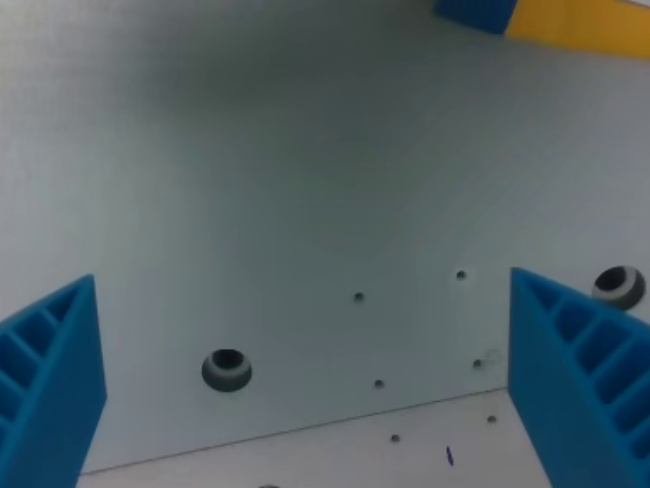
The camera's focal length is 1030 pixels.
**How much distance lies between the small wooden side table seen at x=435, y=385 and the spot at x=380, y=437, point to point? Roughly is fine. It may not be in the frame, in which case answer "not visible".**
not visible

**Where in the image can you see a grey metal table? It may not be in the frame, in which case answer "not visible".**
x=255, y=144

